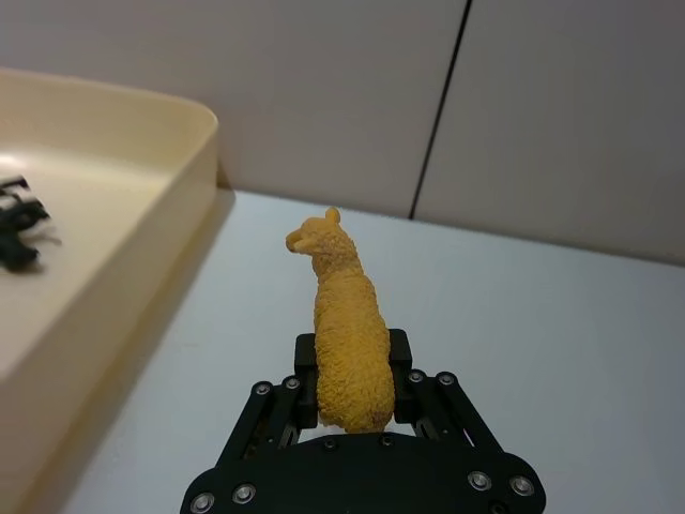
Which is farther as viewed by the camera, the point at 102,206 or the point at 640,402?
the point at 102,206

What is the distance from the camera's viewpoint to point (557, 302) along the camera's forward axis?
1.142 ft

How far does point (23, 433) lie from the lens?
0.565 ft

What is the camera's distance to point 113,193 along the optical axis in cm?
37.6

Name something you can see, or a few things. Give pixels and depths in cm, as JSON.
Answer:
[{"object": "yellow llama toy", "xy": [346, 304], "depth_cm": 16.3}]

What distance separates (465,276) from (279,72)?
8.98 inches

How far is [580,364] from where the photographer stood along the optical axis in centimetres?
30.2

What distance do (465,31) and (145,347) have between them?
0.311 meters

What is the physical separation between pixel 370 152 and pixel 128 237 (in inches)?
8.78

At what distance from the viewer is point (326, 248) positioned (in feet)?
0.566

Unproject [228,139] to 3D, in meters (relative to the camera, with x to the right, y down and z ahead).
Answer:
(-0.102, -0.107, 0.382)

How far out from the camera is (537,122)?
0.339 metres

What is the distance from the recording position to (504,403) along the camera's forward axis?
0.882 ft

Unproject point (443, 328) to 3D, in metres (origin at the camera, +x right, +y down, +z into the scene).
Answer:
(0.076, 0.053, 0.314)

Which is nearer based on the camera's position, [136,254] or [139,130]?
[136,254]

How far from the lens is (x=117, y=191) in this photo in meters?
0.378

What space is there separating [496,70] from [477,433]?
287 millimetres
